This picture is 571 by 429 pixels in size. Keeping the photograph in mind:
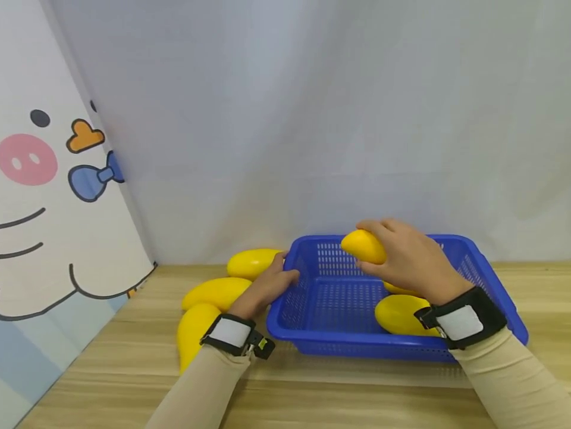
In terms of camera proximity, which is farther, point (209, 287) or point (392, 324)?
point (209, 287)

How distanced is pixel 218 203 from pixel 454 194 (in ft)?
1.674

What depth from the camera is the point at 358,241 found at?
44.6cm

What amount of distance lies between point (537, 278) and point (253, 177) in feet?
2.039

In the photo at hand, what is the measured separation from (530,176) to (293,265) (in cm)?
49.0

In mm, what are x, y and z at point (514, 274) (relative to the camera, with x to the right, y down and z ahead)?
(464, 134, 575)

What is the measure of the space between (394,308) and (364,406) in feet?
0.512

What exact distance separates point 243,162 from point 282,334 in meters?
0.396

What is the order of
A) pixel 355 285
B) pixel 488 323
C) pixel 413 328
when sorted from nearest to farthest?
pixel 488 323 < pixel 413 328 < pixel 355 285

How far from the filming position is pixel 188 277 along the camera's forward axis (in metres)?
0.759

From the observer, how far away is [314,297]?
23.79 inches

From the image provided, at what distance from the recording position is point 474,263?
0.501 m

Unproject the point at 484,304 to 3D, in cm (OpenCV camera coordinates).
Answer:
(22.1, 11.0, 31.8)

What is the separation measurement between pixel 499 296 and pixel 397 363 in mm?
191

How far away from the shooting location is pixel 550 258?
59.3 cm

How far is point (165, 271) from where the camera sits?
0.774 metres

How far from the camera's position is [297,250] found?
597 mm

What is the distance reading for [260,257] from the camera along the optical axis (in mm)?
700

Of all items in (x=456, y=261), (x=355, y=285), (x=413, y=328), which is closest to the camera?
(x=413, y=328)

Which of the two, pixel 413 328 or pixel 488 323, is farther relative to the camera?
pixel 413 328

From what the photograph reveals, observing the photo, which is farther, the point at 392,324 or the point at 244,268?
the point at 244,268

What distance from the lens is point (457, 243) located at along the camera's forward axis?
549mm

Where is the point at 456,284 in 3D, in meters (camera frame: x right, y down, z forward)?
(0.201, 0.091, 0.339)
